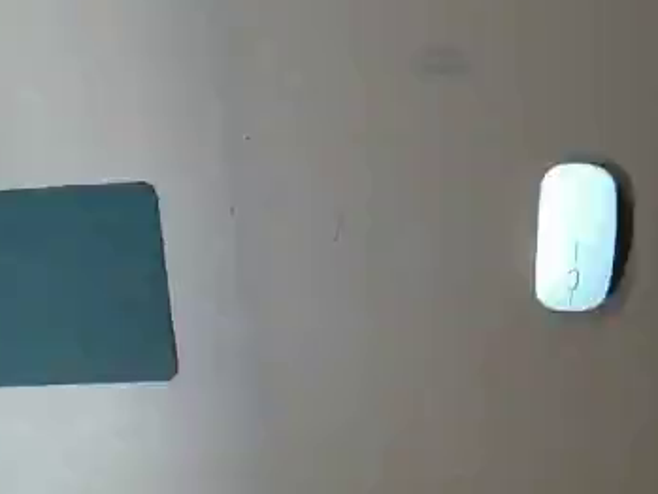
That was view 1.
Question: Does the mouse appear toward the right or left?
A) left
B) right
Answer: B)

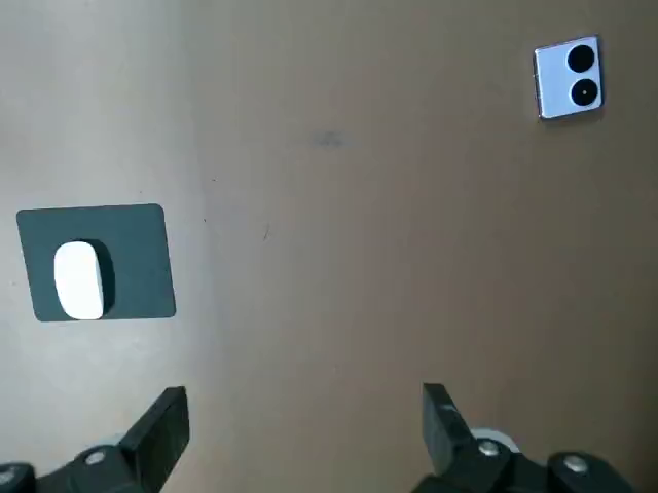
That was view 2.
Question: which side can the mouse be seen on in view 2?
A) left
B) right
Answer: A)

